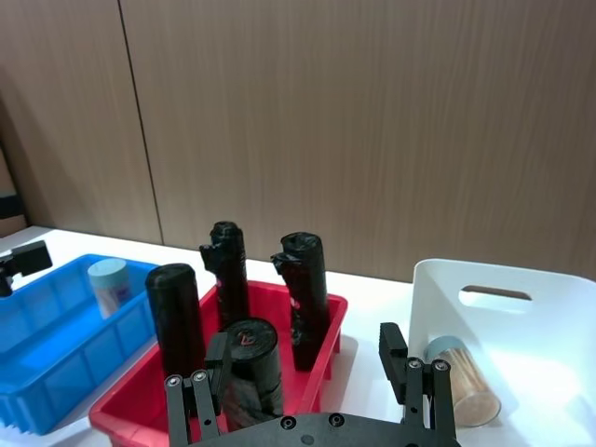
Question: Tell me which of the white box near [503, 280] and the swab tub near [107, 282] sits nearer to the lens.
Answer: the white box

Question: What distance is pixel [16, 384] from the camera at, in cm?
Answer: 42.2 cm

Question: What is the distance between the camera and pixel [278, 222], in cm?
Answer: 65.4 cm

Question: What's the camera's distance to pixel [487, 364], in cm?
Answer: 43.4 cm

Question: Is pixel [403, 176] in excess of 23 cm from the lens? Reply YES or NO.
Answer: YES

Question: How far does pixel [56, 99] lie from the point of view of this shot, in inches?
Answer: 27.8 in

